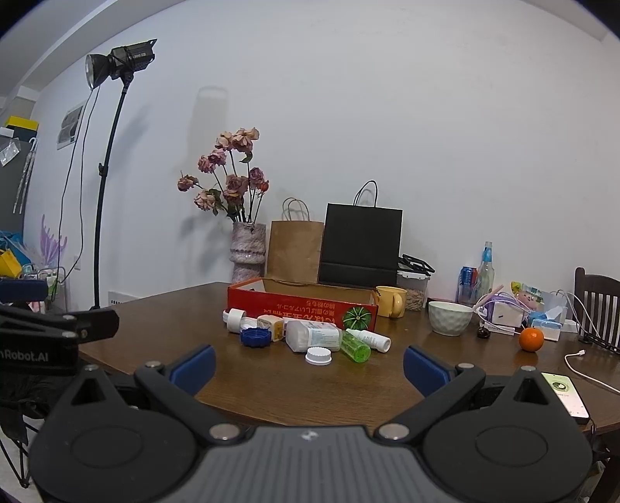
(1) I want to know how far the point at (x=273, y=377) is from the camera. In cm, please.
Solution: 37.9cm.
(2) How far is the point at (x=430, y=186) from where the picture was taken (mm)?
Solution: I'd say 954mm.
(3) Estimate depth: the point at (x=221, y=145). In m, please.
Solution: Roughly 0.878m.
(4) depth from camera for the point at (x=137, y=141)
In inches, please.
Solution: I'd estimate 48.2in.
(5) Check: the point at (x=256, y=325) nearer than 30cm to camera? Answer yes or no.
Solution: No.
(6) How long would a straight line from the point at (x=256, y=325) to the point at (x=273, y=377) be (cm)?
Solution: Straight line: 18.0cm.
